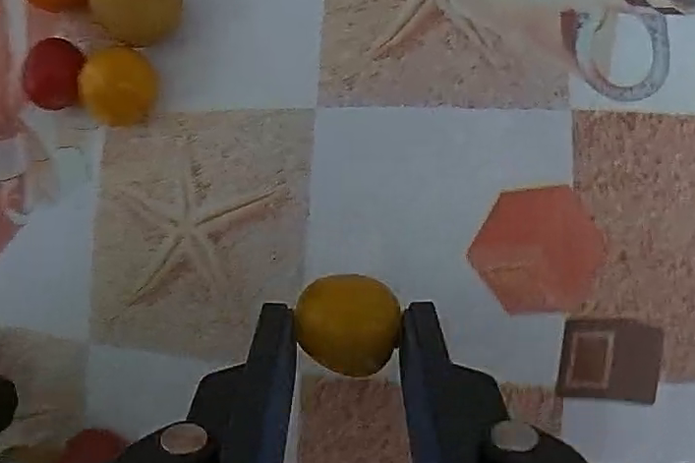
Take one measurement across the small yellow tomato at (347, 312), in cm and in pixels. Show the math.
Physical size ≈ 2.0 cm
Opposite edges: (347, 274), (347, 376)
Size in the image = 376 - 274 = 102 px
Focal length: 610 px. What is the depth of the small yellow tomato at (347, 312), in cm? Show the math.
Depth = focal length * physical size / size in the image = 610 * 2.0 / 102 = 12.0 cm
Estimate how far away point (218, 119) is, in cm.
15.9
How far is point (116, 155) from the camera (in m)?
0.164
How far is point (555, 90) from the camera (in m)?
0.142
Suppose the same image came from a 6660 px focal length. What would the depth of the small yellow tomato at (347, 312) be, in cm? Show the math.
Depth = focal length * physical size / size in the image = 6660 * 2.0 / 102 = 130.6 cm
